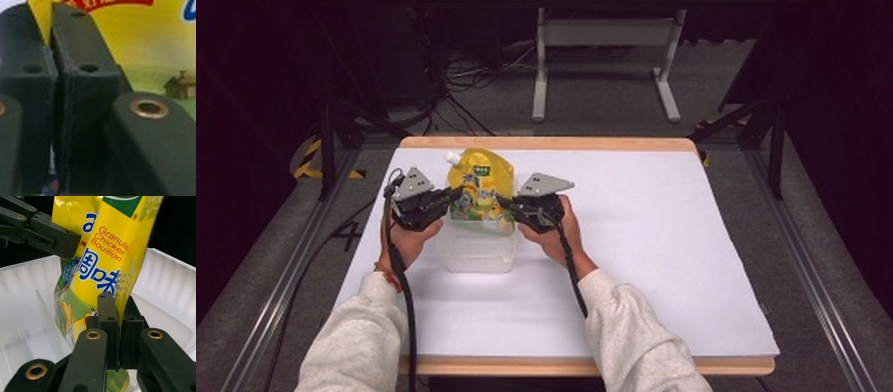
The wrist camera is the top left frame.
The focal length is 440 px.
What is the Euclidean distance between the surface at (x=126, y=148) and the surface at (x=102, y=118)? Answer in centimetres. Tell me briefly. -> About 1.4 centimeters, straight-line.
Is the surface at (x=69, y=33) less than 4.9 centimeters from the camera? -> no
Looking from the camera, how much further away is the surface at (x=187, y=3) than the surface at (x=102, y=118)? Answer in centimetres. Tell me briefly. -> Depth difference is 2.6 centimeters.
